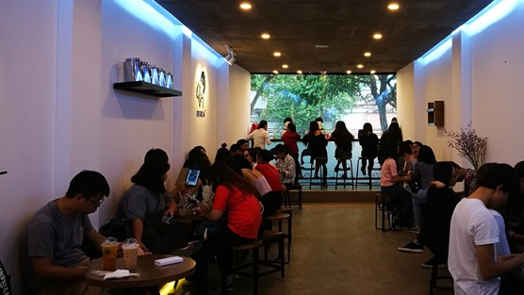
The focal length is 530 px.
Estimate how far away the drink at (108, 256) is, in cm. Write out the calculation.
Endpoints: (109, 237), (109, 271)
True size ≈ 17.7 cm
Size in pixels = 271 - 237 = 34 px
Distance = focal length · true size / size in pixels = 530 · 17.7 / 34 = 275.9 cm
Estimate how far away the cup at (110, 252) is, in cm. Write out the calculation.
Endpoints: (110, 237), (110, 271)
True size ≈ 17.8 cm
Size in pixels = 271 - 237 = 34 px
Distance = focal length · true size / size in pixels = 530 · 17.8 / 34 = 277.5 cm
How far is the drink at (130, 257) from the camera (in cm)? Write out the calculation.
Endpoints: (132, 240), (132, 270)
True size ≈ 16.7 cm
Size in pixels = 270 - 240 = 30 px
Distance = focal length · true size / size in pixels = 530 · 16.7 / 30 = 295.0 cm
